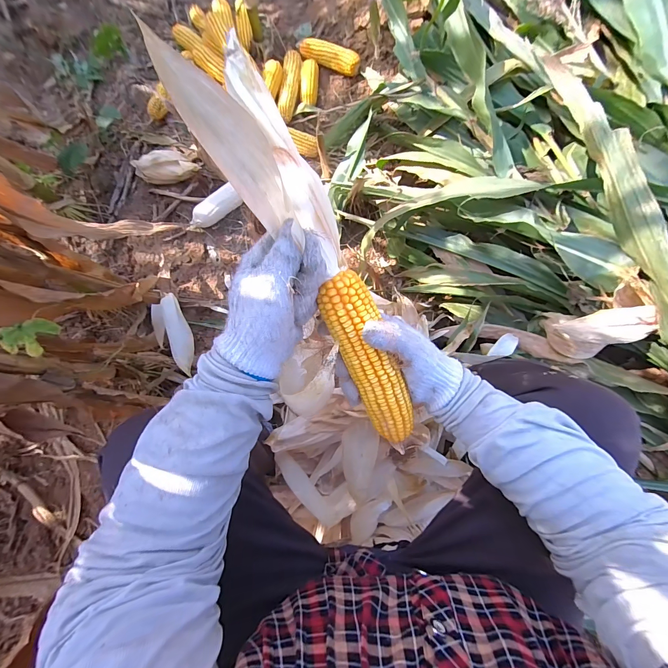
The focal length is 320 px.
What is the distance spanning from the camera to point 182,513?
261 millimetres

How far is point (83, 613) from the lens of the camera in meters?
0.219

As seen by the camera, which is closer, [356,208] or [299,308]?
[299,308]

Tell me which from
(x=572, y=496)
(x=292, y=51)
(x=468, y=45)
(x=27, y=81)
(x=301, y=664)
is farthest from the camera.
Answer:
(x=27, y=81)

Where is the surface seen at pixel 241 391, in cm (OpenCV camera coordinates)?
(-7.9, 4.9, 26.9)

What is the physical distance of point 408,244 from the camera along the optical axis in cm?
80.4

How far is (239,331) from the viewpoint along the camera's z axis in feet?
0.846

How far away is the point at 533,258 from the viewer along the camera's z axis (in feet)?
2.193

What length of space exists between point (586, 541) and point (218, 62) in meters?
1.245

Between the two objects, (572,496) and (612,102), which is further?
(612,102)

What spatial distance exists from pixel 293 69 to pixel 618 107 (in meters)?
0.785

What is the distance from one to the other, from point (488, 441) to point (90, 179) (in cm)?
117.7

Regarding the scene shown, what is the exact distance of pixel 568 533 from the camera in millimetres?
290

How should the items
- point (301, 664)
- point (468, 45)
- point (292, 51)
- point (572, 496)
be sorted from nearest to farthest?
point (301, 664) < point (572, 496) < point (468, 45) < point (292, 51)

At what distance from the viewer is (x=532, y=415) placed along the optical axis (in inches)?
12.37

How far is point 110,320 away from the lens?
0.880m

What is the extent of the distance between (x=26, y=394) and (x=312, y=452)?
0.510 meters

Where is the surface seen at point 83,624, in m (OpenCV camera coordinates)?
(-0.169, 0.196, 0.212)

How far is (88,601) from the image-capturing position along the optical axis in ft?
0.735

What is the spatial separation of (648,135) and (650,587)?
2.580ft

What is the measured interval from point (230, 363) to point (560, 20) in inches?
40.99

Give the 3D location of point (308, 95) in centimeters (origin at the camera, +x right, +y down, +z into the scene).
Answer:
(-7.3, -68.1, 90.2)

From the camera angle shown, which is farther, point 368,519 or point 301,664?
point 368,519
